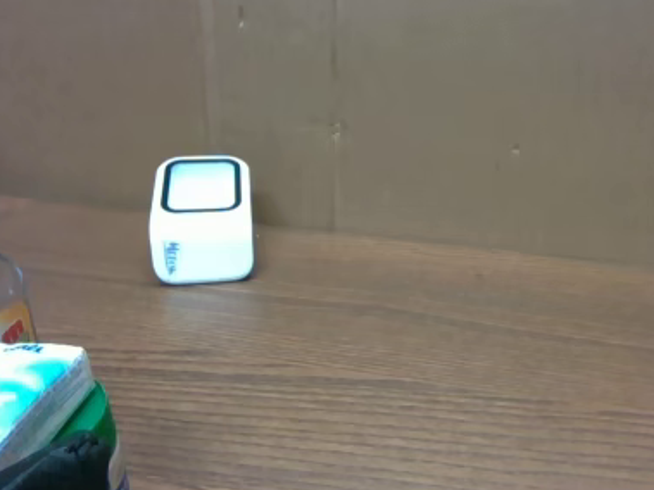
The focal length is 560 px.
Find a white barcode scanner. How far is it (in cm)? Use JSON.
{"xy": [199, 219], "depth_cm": 50.7}
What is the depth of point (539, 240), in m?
0.615
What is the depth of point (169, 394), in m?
0.381
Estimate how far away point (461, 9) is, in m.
0.532
